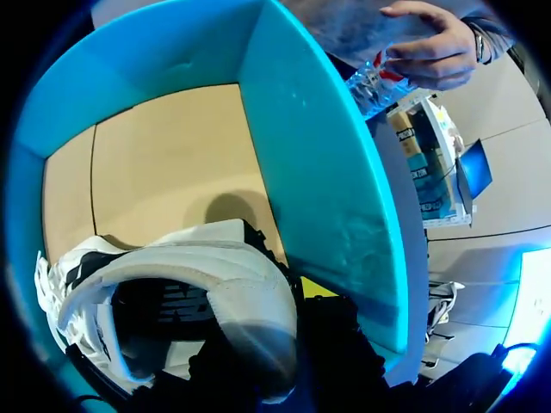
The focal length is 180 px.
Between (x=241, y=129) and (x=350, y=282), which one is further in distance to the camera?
(x=241, y=129)

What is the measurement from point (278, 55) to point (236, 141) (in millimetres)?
108

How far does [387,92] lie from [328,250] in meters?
0.212

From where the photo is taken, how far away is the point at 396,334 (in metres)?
0.069

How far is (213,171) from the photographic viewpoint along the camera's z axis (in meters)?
0.172

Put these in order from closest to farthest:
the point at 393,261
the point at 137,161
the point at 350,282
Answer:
the point at 393,261 < the point at 350,282 < the point at 137,161

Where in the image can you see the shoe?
(199, 268)

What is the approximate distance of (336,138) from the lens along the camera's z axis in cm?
8.2

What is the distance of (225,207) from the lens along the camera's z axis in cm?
17.3

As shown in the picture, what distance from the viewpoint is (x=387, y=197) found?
0.230ft

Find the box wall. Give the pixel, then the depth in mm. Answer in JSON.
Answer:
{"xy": [318, 172], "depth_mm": 104}

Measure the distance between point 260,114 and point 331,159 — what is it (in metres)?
0.105

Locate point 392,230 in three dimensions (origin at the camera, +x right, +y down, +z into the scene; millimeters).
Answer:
(45, 8, 69)

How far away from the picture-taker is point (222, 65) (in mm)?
151

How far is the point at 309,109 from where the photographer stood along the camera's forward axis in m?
0.092

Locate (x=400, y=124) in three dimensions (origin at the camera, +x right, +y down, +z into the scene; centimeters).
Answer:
(69.3, -53.5, 85.8)

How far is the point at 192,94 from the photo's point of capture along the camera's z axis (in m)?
0.168

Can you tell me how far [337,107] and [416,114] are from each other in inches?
47.93

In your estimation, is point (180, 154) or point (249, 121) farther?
point (249, 121)
